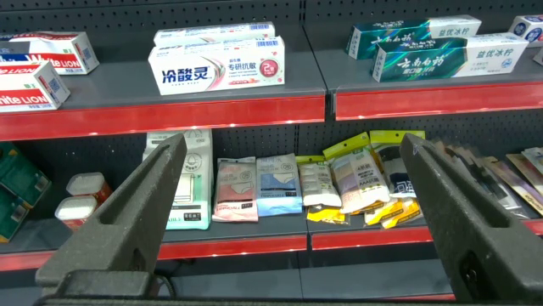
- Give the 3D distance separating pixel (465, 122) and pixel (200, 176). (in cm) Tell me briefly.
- ~79.0 centimetres
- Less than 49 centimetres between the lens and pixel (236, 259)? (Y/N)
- N
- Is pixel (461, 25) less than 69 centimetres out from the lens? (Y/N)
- Y
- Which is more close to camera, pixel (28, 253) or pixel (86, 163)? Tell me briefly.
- Pixel (28, 253), it seems.
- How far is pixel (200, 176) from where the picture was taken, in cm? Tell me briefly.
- Roughly 72.8 centimetres.
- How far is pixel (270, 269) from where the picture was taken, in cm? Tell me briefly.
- It's roughly 104.5 centimetres from the lens.
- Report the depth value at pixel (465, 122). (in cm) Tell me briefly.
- 84.3 centimetres, roughly.
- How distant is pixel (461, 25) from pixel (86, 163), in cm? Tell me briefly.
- It's about 99.3 centimetres.
